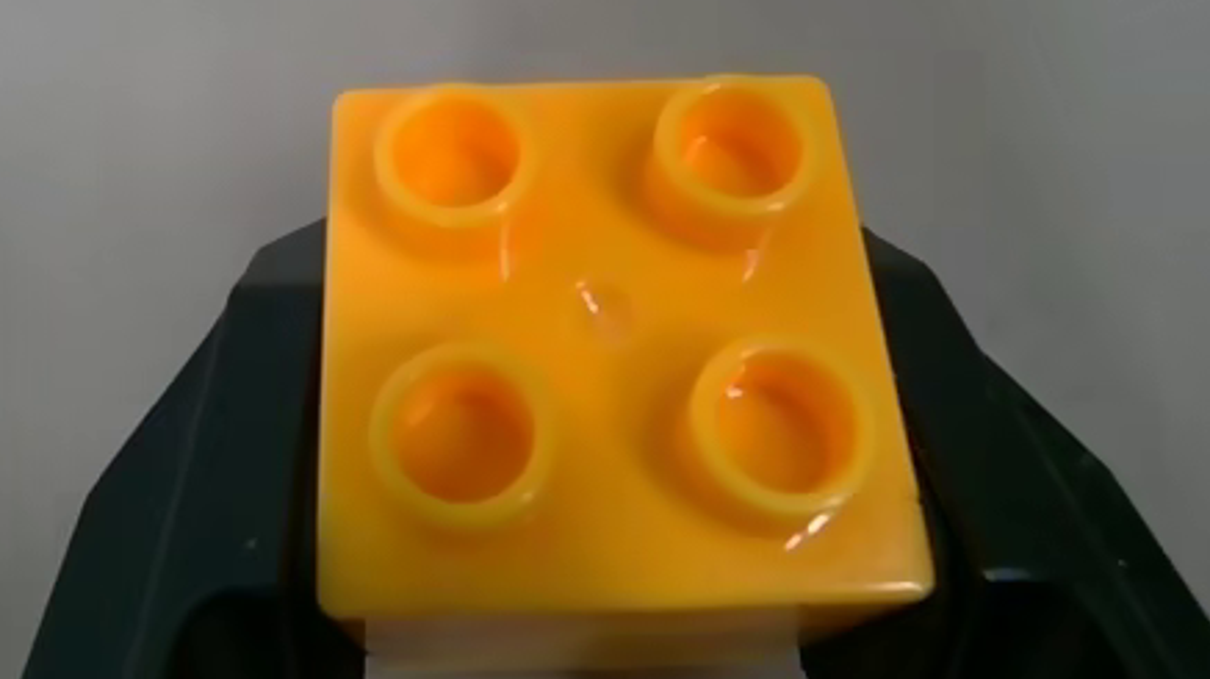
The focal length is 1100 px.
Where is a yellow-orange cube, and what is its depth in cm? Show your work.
Location: (610, 425)
Edge pixels: (323, 382), (888, 365)
Span in pixels = sqrt((888 - 323)^2 + (382 - 365)^2) = 565 px
Physical span ≈ 3.5 cm
Distance from the camera = focal length * physical span / span in pixels = 1100 * 3.5 / 565 = 6.8 cm
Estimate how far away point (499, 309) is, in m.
0.068
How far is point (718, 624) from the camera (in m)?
0.065
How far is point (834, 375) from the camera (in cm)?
6.2
